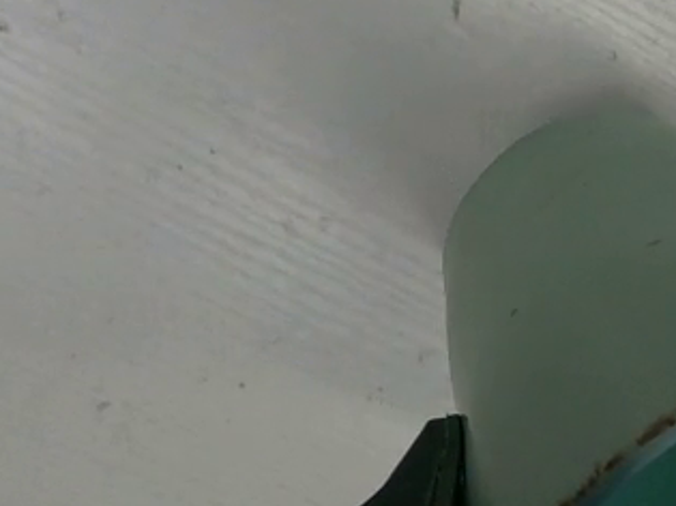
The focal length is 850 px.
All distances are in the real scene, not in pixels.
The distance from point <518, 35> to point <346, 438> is 5.0 inches.
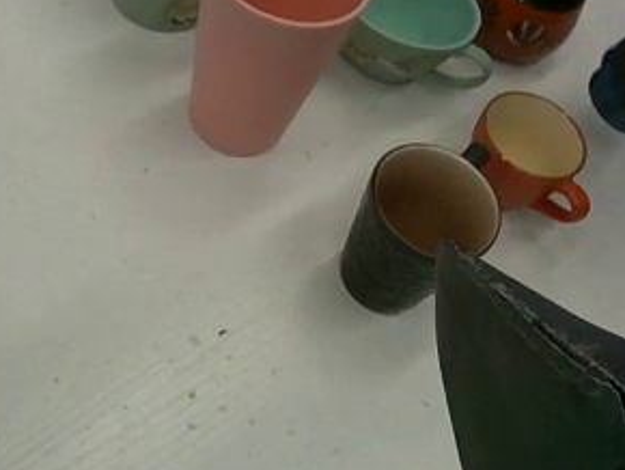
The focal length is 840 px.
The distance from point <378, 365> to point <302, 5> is 7.8 inches.
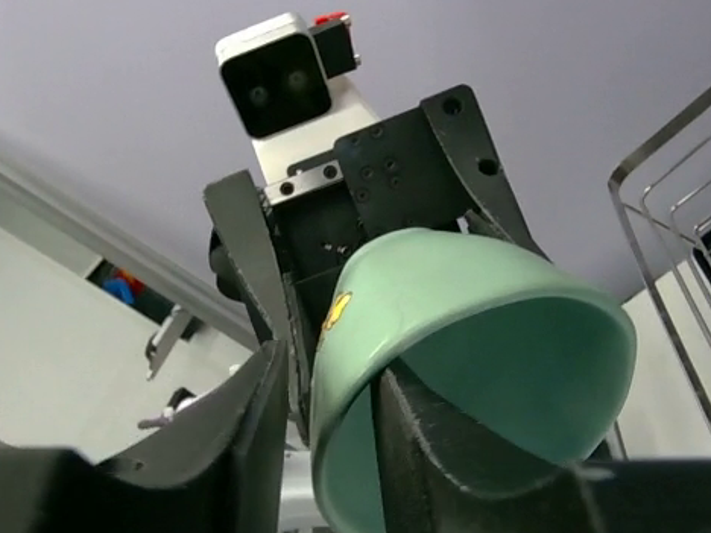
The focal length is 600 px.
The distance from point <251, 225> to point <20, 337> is 94.8 inches.
